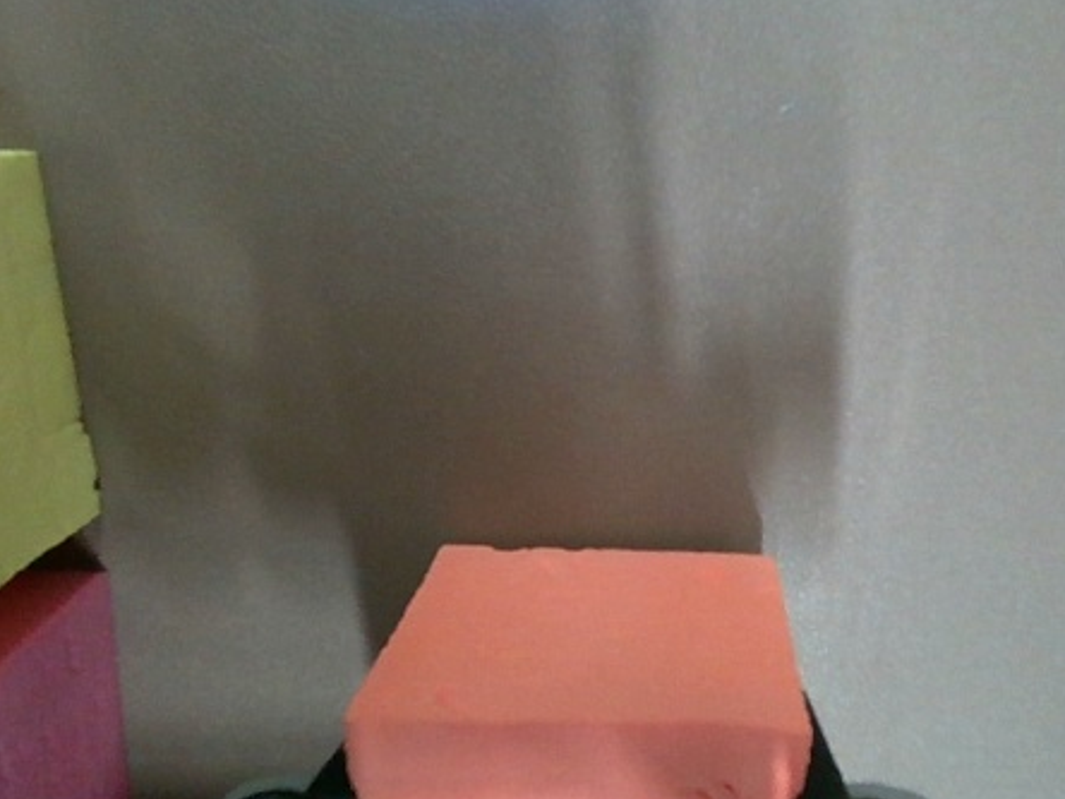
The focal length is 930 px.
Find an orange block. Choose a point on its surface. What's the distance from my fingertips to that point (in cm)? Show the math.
Where the fingertips would meet: at (596, 760), depth: about 16.4 cm
Orange block: at (581, 740), depth: about 11.6 cm
Ahead = object depth - fingertip depth = 11.6 - 16.4 = -4.8 cm
Right of the fingertips: about 0.1 cm
Down from the fingertips: about -2.1 cm
Distance = sqrt(ahead^2 + right^2 + down^2) = sqrt((-4.8)^2 + 0.1^2 + (-2.1)^2) = 5.2 cm
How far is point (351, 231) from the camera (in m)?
0.155
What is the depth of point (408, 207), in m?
0.155
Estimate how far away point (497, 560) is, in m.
0.165
